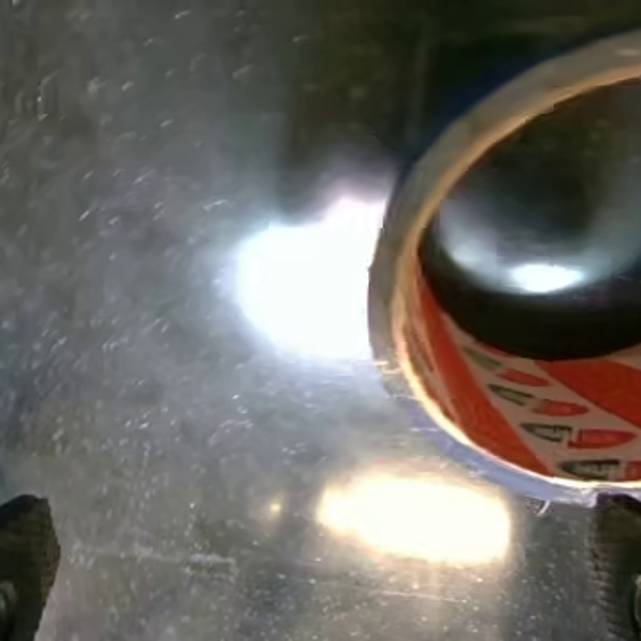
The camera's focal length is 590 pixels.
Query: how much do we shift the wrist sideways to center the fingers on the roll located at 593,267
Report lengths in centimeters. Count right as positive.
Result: +6.6
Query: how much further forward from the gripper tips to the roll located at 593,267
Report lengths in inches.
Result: 2.5
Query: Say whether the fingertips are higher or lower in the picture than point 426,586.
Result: higher
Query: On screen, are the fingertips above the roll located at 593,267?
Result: no
